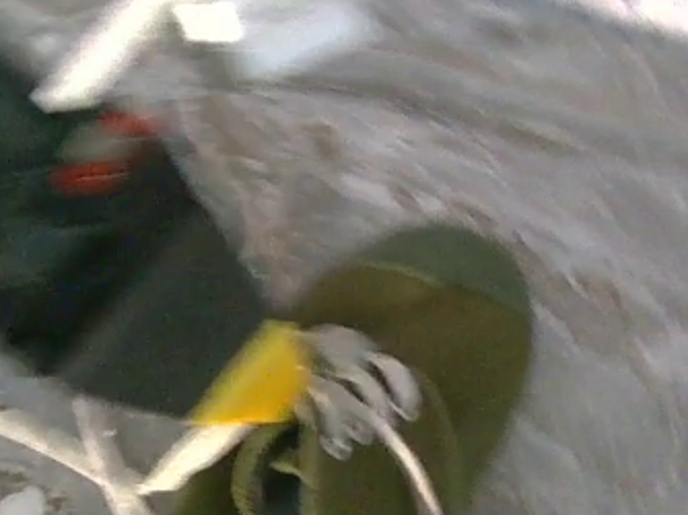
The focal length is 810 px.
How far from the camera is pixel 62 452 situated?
31.4 cm

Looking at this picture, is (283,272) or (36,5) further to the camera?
(36,5)

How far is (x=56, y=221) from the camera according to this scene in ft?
0.540

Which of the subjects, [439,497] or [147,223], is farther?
[439,497]

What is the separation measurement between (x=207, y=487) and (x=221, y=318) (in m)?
0.091

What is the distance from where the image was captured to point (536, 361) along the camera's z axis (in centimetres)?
35.6

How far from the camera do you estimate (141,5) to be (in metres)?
0.188

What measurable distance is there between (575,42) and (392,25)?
11.7cm

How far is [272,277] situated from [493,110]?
176 millimetres

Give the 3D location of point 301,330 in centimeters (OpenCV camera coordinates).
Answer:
(-1.7, 2.9, 31.6)

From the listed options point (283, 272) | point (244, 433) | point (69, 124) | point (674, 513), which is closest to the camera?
point (69, 124)

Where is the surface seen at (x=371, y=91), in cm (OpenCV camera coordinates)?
(1.6, -9.6, 46.9)

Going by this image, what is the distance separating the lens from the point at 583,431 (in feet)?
1.098

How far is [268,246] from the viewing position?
389 mm

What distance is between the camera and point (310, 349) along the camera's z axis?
28.5cm

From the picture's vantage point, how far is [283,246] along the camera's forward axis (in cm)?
38.9

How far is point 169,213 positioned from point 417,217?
23.0 cm

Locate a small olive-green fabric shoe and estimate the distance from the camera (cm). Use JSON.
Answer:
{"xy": [427, 330], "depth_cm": 30.8}
